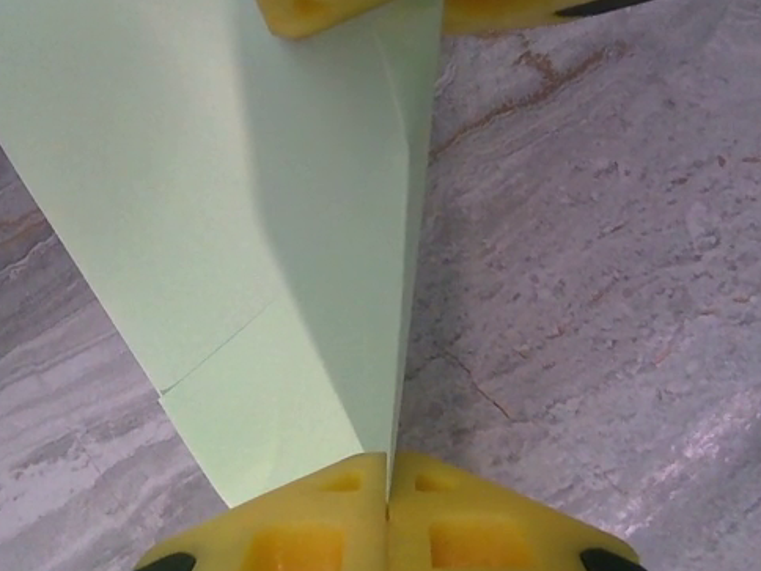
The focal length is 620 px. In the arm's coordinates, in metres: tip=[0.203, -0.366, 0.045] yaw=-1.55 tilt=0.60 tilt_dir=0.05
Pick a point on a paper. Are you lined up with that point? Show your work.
Paper: at (225, 172)
Going straight down, the gripper lands at: (385, 457)
Error right in the image ≈ -0.031 m
Error up in the image ≈ 0.056 m
Image right, in the arm's axes = (cos(yaw), sin(yaw)) = (cos(-1.55), sin(-1.55)) = (0.021, -1.000)
Image up, in the arm's axes = (-sin(yaw), cos(yaw)) = (1.000, 0.021)
Move = error right × image right + error up × image up = -0.031 × (0.021, -1.000) + 0.056 × (1.000, 0.021) = (0.055, 0.032) m
Target = tip + move = (0.203, -0.366) + (0.055, 0.032) = (0.258, -0.334) m
Length of the move = √(0.055² + 0.032²) = 0.064 m
Lined up (within 0.02 m)? 0.064 ≥ 0.02, so no
